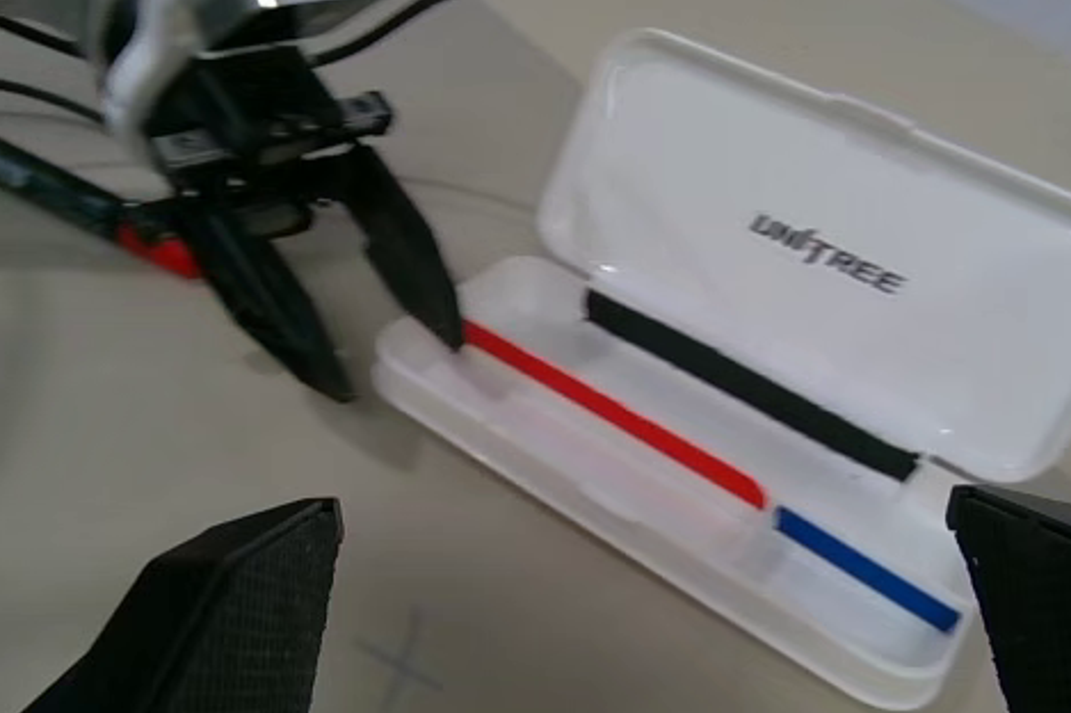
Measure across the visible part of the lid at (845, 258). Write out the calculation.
True size ≈ 9.3 cm
Edge pixels: (790, 384), (905, 123)
Apparent size = √((905 − 790)² + (384 − 123)²) = 285 px
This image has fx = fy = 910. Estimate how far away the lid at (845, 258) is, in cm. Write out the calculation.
Distance = focal length × true size / apparent size = 910 × 9.3 / 285 = 29.7 cm
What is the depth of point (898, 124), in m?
0.29
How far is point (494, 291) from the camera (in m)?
0.35
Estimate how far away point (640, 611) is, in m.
0.26
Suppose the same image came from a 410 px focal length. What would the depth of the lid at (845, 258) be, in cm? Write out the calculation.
Distance = focal length × true size / apparent size = 410 × 9.3 / 285 = 13.4 cm
